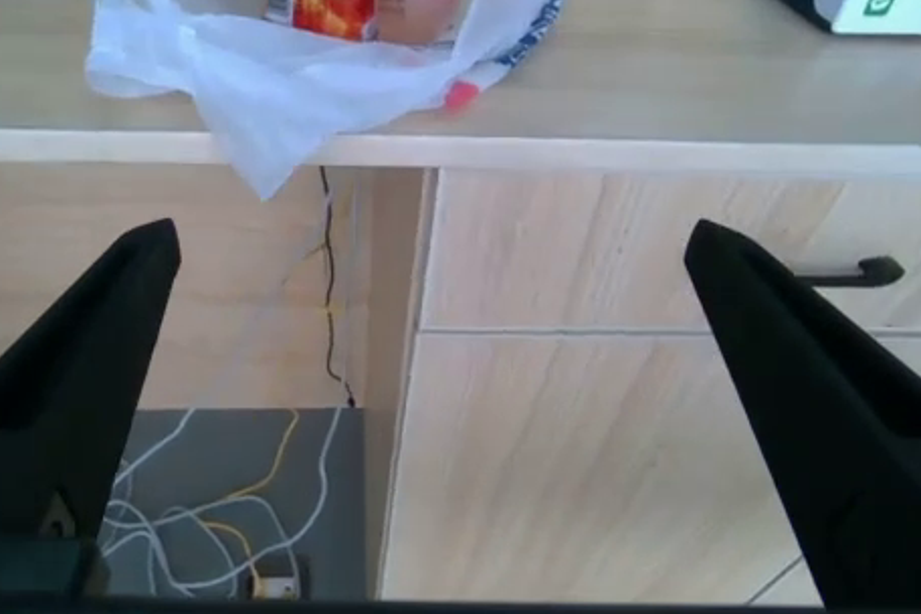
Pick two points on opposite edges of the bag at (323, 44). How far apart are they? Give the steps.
True size ≈ 23.6 cm
Edge pixels: (91, 44), (536, 44)
Size in the image = 536 - 91 = 445 px
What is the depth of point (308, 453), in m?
1.173
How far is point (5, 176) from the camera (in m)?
0.861
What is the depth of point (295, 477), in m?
1.144
